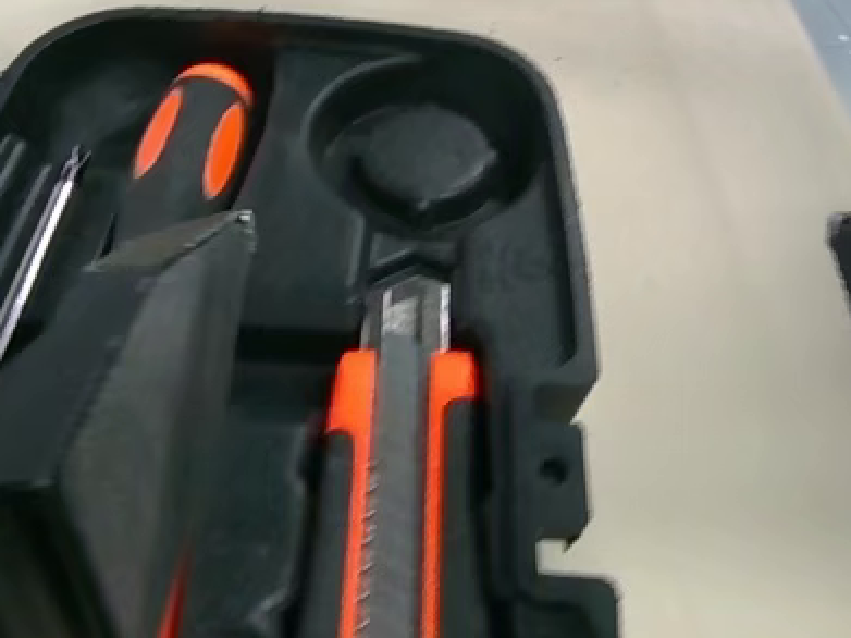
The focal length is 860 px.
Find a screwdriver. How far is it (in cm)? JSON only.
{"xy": [395, 434], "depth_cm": 17.0}
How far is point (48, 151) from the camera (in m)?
0.215
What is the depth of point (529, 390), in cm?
16.7
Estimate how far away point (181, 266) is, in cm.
8.3
